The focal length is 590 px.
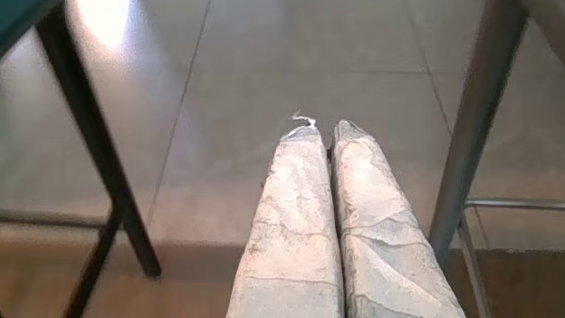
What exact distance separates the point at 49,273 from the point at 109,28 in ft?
2.843

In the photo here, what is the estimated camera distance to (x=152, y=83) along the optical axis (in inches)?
55.47

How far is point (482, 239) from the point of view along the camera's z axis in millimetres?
1023

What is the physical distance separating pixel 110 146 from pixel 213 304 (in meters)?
0.321

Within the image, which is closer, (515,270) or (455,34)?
(515,270)

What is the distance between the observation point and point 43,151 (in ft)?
3.927

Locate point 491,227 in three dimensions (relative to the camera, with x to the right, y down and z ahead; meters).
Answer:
(0.374, 0.124, 1.043)

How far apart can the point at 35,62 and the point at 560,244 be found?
1253 mm

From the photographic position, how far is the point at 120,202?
810mm

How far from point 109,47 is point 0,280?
774 mm

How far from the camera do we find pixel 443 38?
1.586 m

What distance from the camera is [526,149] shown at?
1.215m

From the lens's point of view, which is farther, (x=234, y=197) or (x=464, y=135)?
(x=234, y=197)

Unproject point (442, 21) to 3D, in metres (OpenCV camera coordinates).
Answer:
(0.454, -0.387, 1.667)

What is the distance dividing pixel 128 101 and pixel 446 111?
0.730 meters

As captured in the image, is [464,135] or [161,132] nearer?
[464,135]

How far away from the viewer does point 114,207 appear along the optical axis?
2.628 ft

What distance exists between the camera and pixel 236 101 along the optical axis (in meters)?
1.352

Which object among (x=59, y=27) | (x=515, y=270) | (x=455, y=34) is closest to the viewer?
(x=59, y=27)

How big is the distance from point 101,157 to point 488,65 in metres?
0.486

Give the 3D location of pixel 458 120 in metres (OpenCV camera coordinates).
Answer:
(0.224, -0.047, 0.745)

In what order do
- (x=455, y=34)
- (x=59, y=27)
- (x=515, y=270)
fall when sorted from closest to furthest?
1. (x=59, y=27)
2. (x=515, y=270)
3. (x=455, y=34)

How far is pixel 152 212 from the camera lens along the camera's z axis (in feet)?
3.524
